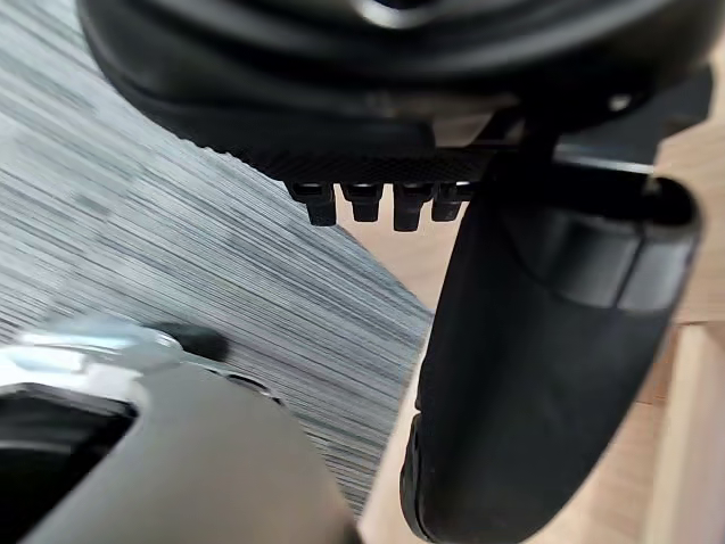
The spot at pixel (194,374) farther than the spot at pixel (361,63) by? I need it in cm. Round it. Digits only. -> 12
Which object, the spot at pixel (694,182) or the spot at pixel (87,258), has more distance to the camera? -> spot at pixel (87,258)
Out of the spot at pixel (204,371) and the spot at pixel (106,205), which one is the farther away? -> spot at pixel (106,205)
depth from camera for the spot at pixel (125,120)
I need it in cm. Round it. Digits only. -> 53
